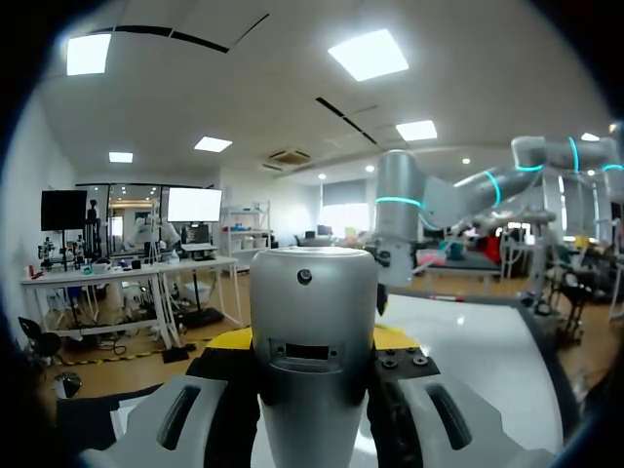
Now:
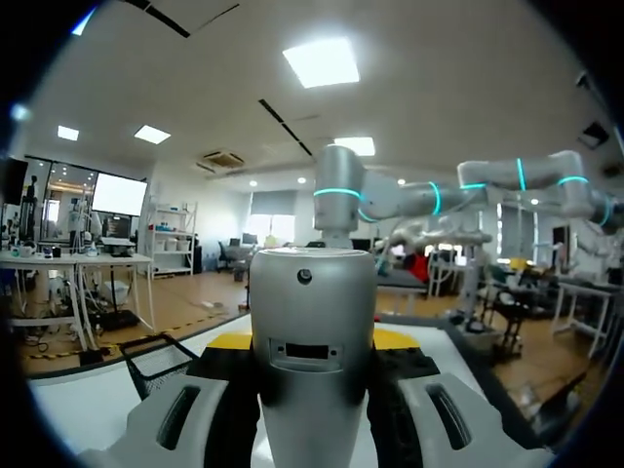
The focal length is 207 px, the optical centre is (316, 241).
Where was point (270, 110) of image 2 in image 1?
[329, 106]
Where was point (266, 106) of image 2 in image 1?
[324, 103]
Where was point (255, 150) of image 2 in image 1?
[320, 145]
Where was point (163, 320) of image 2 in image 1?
[247, 314]
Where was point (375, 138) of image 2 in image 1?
[436, 122]
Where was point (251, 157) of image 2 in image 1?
[316, 152]
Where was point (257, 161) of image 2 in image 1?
[323, 155]
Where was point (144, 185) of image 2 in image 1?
[220, 193]
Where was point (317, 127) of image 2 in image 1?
[378, 116]
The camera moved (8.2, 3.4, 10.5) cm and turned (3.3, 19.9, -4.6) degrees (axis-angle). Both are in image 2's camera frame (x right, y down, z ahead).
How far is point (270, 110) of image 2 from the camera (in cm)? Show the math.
Same point in image 1: (329, 106)
Lens distortion: too large to triangulate
Estimated depth ~ 221.5 cm
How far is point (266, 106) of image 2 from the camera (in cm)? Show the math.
Same point in image 1: (324, 103)
Lens distortion: too large to triangulate
Estimated depth ~ 211.4 cm
